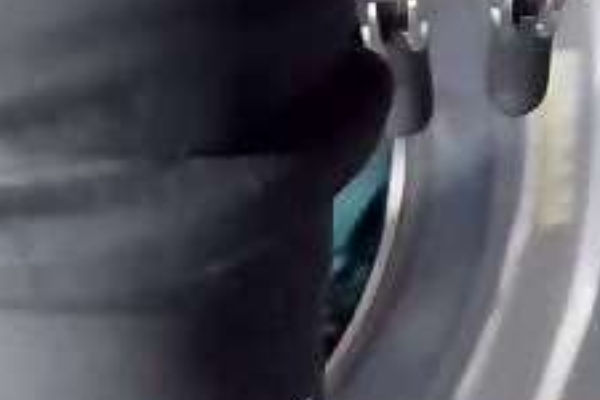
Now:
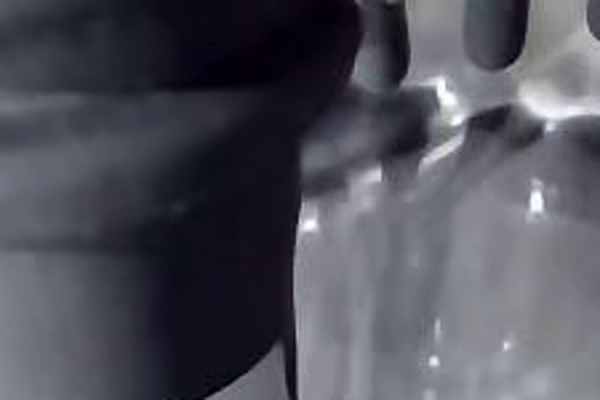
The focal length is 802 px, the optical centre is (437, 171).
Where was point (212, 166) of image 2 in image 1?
on the gripper
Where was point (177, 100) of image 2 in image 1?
on the gripper
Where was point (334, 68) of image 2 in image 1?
on the gripper
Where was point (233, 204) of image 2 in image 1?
on the gripper
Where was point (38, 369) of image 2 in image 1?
on the gripper
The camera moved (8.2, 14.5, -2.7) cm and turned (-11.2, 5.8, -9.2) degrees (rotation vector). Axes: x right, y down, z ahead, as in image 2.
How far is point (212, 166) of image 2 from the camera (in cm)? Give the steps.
Same point in image 1: it moves with the camera, so can't triangulate
Estimated depth ≈ 5.4 cm
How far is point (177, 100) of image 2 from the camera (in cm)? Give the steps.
Same point in image 1: it moves with the camera, so can't triangulate
Estimated depth ≈ 5.1 cm
